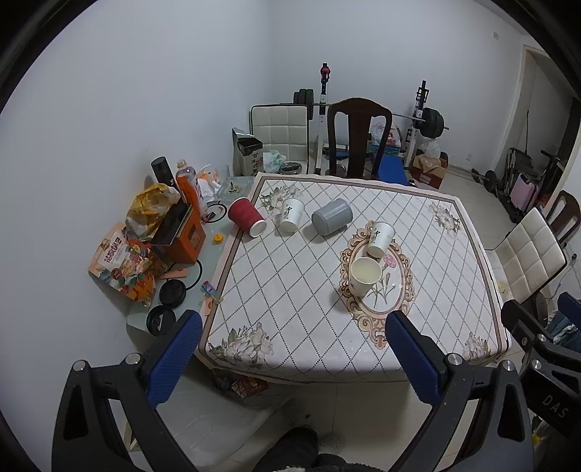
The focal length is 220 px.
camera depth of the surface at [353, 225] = 0.707 metres
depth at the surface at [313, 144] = 2.443 metres
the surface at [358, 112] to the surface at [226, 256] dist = 1.179 metres
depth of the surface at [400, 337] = 0.091 metres
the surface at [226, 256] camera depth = 0.645 metres
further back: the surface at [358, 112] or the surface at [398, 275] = The surface at [358, 112]
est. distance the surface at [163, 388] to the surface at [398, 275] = 0.625 metres
